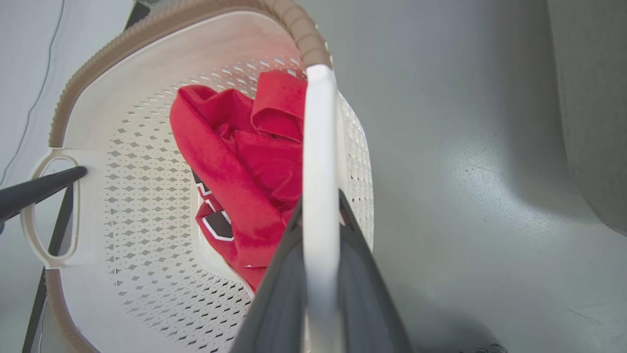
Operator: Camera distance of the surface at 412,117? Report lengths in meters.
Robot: 0.335
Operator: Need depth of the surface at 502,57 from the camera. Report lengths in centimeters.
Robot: 29.4
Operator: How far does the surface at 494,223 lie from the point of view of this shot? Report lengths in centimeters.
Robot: 30.6
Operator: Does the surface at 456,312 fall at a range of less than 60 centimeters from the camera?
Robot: Yes
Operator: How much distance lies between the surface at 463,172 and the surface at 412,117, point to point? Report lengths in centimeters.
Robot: 10.0
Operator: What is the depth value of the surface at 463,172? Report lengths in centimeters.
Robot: 31.6
